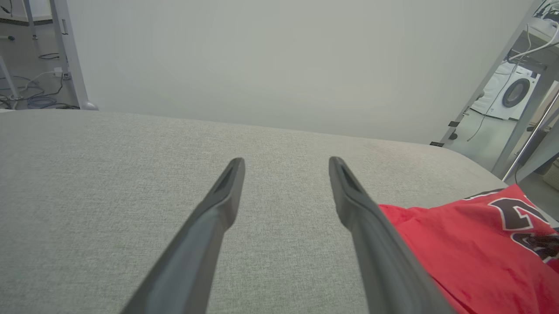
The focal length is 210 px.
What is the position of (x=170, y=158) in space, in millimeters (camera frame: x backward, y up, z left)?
(-285, -12, 147)

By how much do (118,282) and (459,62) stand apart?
88.8 centimetres

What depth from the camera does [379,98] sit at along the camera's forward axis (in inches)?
26.29

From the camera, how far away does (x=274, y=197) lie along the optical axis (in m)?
0.265

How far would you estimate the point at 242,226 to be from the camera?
22.2 centimetres

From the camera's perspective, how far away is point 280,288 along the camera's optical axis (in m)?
0.182

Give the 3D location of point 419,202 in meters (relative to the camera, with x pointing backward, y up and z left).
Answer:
(-0.322, -0.082, -0.214)

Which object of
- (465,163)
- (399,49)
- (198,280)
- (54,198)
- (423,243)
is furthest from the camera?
(399,49)

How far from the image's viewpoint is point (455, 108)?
0.717 metres

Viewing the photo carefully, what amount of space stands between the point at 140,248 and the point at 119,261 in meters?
0.017

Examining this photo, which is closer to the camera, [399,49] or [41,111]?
[41,111]

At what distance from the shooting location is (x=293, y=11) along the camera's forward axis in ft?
1.683

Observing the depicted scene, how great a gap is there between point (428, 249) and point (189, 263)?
276 mm

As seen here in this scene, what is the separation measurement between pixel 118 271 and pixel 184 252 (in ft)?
0.522

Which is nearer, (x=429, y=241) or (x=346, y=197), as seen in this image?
(x=346, y=197)

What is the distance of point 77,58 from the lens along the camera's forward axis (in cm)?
52.5

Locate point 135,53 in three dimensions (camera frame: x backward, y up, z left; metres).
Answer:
(-0.534, 0.245, 0.369)

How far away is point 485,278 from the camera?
0.212 metres

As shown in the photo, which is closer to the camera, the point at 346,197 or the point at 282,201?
the point at 346,197

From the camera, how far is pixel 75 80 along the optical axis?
0.555 meters

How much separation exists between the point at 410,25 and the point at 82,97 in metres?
0.923

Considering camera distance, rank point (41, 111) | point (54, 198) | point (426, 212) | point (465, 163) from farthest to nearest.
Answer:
point (465, 163) > point (41, 111) > point (426, 212) > point (54, 198)

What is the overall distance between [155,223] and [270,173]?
0.494 ft
